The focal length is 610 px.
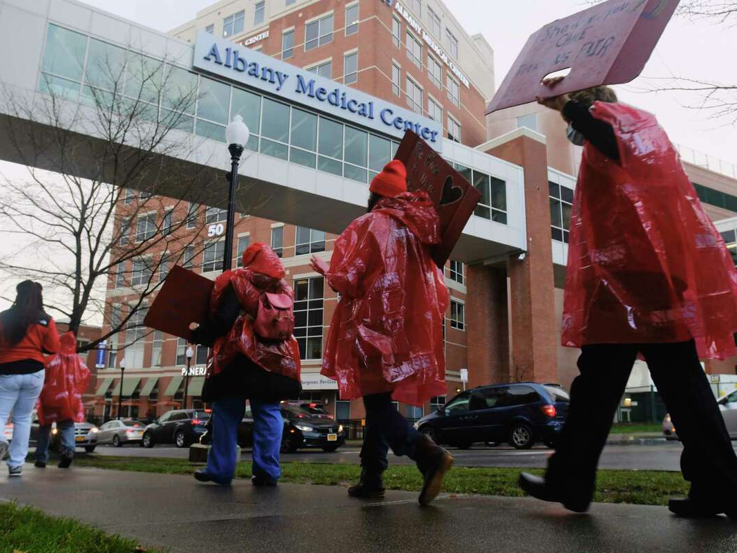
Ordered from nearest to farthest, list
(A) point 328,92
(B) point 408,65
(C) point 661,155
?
1. (C) point 661,155
2. (A) point 328,92
3. (B) point 408,65

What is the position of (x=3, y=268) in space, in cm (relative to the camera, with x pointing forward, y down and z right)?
(1186, -15, -711)

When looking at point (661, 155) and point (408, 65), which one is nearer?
point (661, 155)

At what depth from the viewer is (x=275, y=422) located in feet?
15.4

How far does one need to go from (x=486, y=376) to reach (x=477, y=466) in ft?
80.7

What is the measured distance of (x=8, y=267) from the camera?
1186 centimetres

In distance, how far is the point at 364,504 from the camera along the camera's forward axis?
3.13 meters

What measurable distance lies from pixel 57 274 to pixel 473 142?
134 ft

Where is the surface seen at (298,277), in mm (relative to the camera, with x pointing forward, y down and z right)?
(37674, 65, -4303)

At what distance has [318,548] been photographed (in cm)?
207

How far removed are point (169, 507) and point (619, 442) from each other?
14.7 m

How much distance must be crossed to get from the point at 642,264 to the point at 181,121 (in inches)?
508

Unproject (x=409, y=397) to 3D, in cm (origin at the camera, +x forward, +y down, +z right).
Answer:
(341, 67, 23)

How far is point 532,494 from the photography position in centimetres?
276

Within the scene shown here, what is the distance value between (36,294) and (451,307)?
35643 mm

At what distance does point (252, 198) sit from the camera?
22.0 metres

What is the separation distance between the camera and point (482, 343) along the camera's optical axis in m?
31.9

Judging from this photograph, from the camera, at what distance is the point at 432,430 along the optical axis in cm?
1652

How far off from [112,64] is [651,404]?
32348mm

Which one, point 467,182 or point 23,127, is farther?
point 23,127

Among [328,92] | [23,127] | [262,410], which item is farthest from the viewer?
[328,92]

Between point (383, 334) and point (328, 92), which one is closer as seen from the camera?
point (383, 334)

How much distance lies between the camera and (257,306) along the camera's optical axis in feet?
15.5
